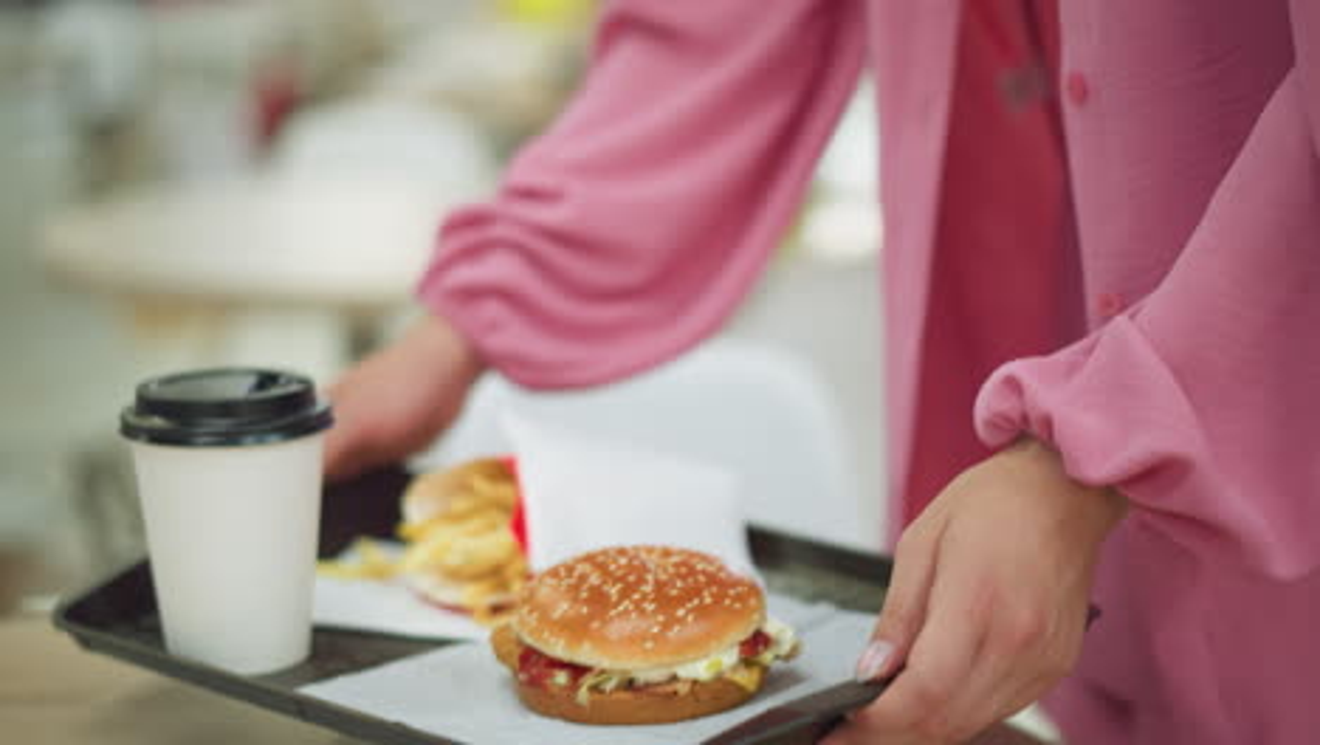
(1) Would a 12 cm slot accommodate the white coffee cup widthwise?
1. Yes
2. No
Solution: 1
(2) Find the depth of the sesame seed bun.
1. 103.0 cm
2. 53.1 cm
Solution: 1
(3) What size is the sesame seed bun along its longest edge?
1. 30.6 cm
2. 17.1 cm
3. 9.5 cm
Solution: 3
